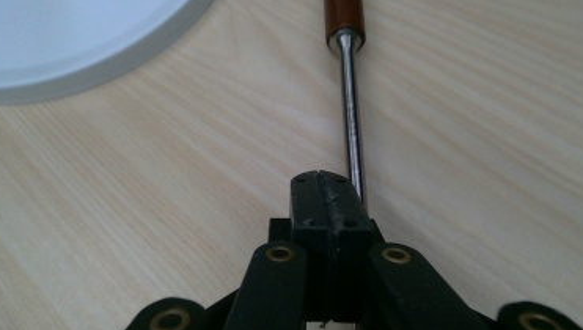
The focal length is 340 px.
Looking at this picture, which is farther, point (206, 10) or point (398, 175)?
point (206, 10)

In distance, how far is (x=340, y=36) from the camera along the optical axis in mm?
149

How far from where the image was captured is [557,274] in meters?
0.121

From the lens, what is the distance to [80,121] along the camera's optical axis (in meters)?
0.160

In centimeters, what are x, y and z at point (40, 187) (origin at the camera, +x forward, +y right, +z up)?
(14.8, -11.2, -1.0)

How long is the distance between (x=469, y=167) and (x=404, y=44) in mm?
66

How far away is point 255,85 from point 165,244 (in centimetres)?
8.1

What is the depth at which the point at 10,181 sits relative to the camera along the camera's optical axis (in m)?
0.150

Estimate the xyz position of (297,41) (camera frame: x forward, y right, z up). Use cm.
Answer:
(16.9, 0.3, 6.1)

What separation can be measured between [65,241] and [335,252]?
0.401 ft

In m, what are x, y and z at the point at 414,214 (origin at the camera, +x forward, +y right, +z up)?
(0.132, 0.047, -0.019)

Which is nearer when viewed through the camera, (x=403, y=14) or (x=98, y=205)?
(x=98, y=205)

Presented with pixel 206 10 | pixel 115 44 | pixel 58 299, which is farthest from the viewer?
pixel 206 10

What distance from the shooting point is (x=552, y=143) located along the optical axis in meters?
0.140

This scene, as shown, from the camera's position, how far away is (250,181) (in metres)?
0.142

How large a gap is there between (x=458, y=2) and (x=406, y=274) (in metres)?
0.161

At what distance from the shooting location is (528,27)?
16.3cm

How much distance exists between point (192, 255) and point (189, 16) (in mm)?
119

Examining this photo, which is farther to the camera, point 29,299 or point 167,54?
point 167,54

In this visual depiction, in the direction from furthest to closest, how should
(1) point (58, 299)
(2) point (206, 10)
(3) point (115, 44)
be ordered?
(2) point (206, 10), (3) point (115, 44), (1) point (58, 299)

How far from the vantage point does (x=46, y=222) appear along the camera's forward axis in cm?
14.1

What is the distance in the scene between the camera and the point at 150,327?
0.174 ft

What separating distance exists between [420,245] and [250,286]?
88 millimetres
